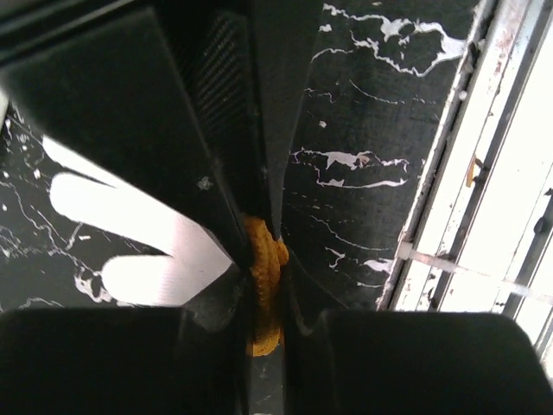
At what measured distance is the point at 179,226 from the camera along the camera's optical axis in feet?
0.681

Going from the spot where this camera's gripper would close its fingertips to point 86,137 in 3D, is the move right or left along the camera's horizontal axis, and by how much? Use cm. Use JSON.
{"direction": "left", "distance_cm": 2.6}

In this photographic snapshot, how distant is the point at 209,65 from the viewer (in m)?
0.068

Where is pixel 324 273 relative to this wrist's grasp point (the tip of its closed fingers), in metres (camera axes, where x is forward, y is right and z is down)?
(0.031, 0.030, 0.015)

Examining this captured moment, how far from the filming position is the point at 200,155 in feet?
0.221

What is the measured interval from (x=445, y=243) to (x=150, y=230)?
0.558 ft

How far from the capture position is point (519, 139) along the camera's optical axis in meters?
0.146

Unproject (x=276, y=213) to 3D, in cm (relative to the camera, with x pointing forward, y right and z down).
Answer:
(10.4, 0.2, 0.1)

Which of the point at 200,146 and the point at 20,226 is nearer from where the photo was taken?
the point at 200,146

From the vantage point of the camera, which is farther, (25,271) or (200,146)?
(25,271)

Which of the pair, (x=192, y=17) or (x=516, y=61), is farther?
(x=516, y=61)

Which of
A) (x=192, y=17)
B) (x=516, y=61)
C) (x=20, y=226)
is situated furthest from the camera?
(x=20, y=226)

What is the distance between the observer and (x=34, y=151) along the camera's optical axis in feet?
0.827

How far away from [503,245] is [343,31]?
0.126 metres

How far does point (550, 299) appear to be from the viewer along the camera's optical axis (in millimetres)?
146

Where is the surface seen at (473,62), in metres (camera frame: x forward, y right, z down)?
(0.149, 0.091, -0.066)

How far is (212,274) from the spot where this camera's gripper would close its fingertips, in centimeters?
6.3

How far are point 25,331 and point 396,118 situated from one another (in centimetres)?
16.4

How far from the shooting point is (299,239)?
183mm

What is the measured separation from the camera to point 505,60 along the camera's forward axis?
145 mm

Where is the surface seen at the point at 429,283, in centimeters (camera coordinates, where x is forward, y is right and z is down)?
(16.3, 7.7, 3.5)

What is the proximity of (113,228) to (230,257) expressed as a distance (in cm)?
15.6

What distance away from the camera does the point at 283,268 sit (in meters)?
0.113

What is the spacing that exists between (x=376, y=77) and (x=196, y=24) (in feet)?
0.405

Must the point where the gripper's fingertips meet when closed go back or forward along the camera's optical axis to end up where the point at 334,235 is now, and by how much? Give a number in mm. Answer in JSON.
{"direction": "forward", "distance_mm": 28}

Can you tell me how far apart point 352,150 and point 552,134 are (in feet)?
0.272

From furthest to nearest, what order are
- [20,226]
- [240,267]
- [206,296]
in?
[20,226] → [240,267] → [206,296]
